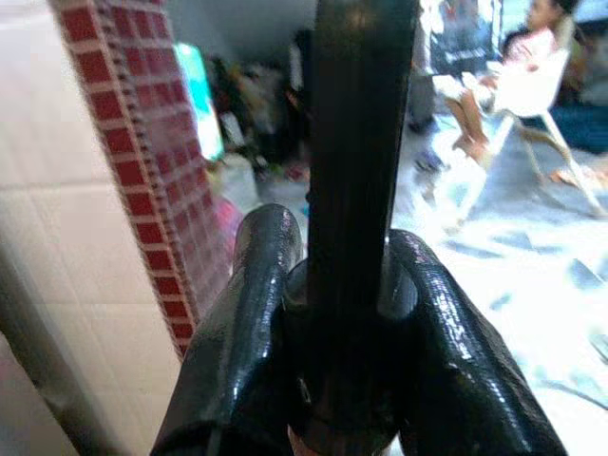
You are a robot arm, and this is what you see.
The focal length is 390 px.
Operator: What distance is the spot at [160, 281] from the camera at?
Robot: 652 mm
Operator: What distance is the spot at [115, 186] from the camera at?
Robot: 588 mm
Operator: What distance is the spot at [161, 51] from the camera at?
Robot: 609 mm
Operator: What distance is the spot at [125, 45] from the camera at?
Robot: 525 mm
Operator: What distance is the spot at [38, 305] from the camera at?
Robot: 765 mm
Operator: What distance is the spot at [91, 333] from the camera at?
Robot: 765 mm
